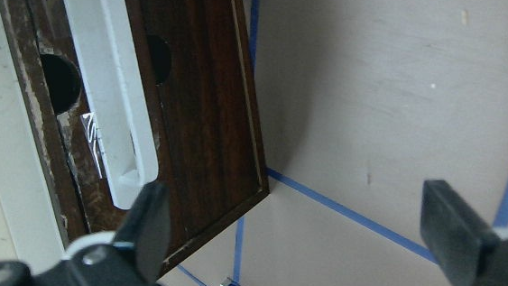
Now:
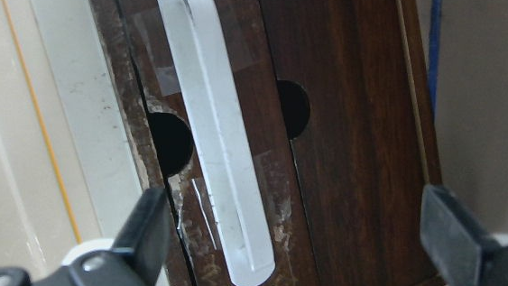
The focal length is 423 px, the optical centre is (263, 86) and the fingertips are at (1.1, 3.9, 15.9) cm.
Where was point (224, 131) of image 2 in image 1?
[123, 65]
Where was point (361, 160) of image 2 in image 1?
[208, 103]
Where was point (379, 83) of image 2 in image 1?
[218, 43]
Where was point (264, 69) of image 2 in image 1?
[138, 24]
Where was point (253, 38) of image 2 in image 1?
out of view
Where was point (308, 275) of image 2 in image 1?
[172, 196]
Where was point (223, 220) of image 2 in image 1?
[108, 151]
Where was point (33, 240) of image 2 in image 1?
out of view
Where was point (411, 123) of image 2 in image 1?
[239, 75]
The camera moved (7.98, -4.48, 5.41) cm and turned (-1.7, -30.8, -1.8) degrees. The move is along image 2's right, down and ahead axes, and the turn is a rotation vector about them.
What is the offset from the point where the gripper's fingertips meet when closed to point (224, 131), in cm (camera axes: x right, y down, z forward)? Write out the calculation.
Match in image 1: (123, 65)
Lens distortion: small
With the camera's turn undone = (123, 65) rotated by (1.7, 30.8, 1.8) degrees = (358, 52)
Parallax in x = 358 - 224 = 134 px
Pixels from centre = 358 - 263 = 95 px
Depth = (focal length × move right - pixels from centre × move ahead) / parallax = (423 × 7.98 - 95 × 5.41) / 134 = (3375.54 - 513.95) / 134 = 2861.59 / 134 = 21.4 cm
Right of the camera = (x - centre x) × depth / focal length = (224 - 263) × 21.4 / 423 = -2.0 cm
Down from the camera = (y - centre y) × depth / focal length = (131 - 86) × 21.4 / 423 = 2.3 cm
Offset = (right, down, depth) - fingertips = (-2.0, 2.3, 21.4) - (1.1, 3.9, 15.9) = (-3.1, -1.6, 5.5) cm
If I closed now, would that point be between the fingertips? no
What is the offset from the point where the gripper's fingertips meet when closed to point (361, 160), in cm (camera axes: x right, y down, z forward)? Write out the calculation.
Match in image 1: (208, 103)
Lens distortion: small
With the camera's turn undone = (208, 103) rotated by (1.7, 30.8, 1.8) degrees = (446, 93)
Parallax in x = 446 - 361 = 85 px
Pixels from centre = 446 - 263 = 183 px
Depth = (focal length × move right - pixels from centre × move ahead) / parallax = (423 × 7.98 - 183 × 5.41) / 85 = (3375.54 - 990.03) / 85 = 2385.51 / 85 = 28.1 cm
Right of the camera = (x - centre x) × depth / focal length = (361 - 263) × 28.1 / 423 = 6.5 cm
Down from the camera = (y - centre y) × depth / focal length = (160 - 86) × 28.1 / 423 = 4.9 cm
Offset = (right, down, depth) - fingertips = (6.5, 4.9, 28.1) - (1.1, 3.9, 15.9) = (5.4, 1.0, 12.2) cm
If I closed now, would that point be between the fingertips? no
